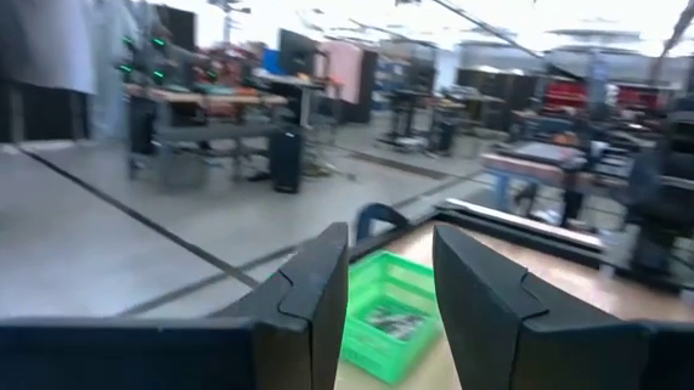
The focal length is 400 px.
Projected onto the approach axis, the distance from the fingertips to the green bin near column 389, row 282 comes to 31.9 cm.
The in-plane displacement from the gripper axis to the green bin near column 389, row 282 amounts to 2.7 cm to the right and 23.9 cm down.
